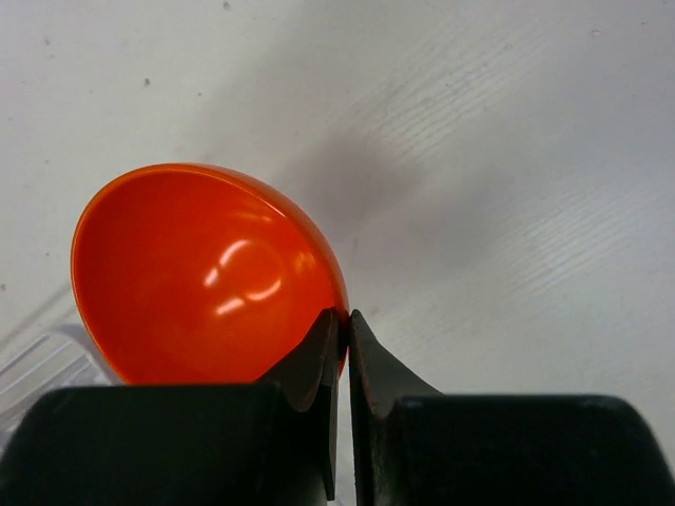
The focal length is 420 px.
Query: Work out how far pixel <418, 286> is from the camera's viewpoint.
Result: 26.6 cm
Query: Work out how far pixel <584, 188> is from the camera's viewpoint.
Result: 22.4 cm
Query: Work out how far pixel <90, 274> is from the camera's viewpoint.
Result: 16.2 cm
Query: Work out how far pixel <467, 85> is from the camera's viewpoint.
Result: 22.5 cm
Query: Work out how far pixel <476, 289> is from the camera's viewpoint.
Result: 25.6 cm
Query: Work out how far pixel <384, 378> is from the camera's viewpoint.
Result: 8.8 cm
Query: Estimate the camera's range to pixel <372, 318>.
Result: 28.1 cm
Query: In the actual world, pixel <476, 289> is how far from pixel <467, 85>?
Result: 11.8 cm
